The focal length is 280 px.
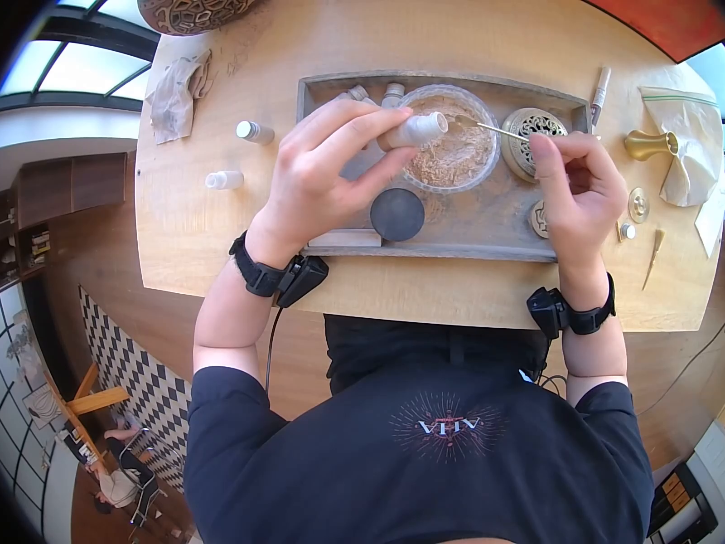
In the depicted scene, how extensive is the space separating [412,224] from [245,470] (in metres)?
0.263

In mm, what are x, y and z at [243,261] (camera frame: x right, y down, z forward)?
(-114, -11, 250)

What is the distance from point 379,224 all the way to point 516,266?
165mm

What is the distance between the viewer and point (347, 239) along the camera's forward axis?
10.82 inches

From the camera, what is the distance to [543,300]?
0.251 metres

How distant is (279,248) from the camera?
0.776 feet

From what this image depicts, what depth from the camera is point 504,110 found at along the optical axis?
23.4 centimetres

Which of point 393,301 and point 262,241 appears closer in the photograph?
point 262,241

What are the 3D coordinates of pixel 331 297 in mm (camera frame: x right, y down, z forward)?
(-38, 30, 334)

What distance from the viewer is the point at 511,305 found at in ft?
0.977

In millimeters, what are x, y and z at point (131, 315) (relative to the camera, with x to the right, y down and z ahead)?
(-1627, 278, 1431)

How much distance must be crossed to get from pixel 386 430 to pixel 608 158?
12.44 inches

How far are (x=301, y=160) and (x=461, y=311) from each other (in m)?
0.243

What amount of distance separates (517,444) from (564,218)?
0.681 ft

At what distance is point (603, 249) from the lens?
255 mm

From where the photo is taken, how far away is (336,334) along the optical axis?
1.652 feet

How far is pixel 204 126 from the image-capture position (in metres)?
0.292

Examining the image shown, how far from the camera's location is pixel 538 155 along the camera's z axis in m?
0.149

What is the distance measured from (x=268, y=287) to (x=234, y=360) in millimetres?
120
